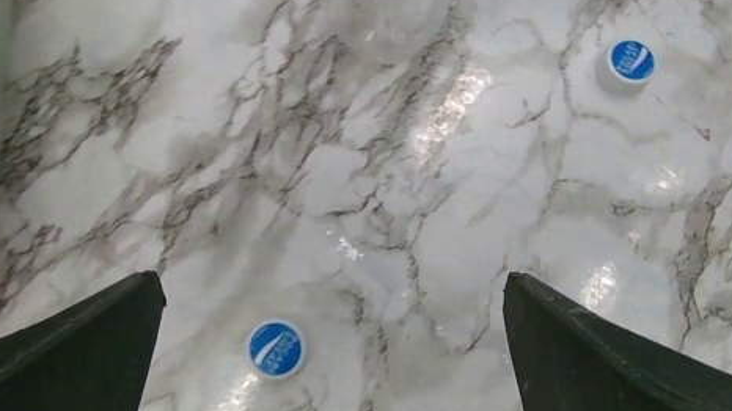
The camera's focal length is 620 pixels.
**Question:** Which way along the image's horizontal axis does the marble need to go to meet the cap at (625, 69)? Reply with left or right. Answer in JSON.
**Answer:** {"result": "right"}

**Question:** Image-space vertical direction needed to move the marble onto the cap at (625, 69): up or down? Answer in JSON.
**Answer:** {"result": "up"}

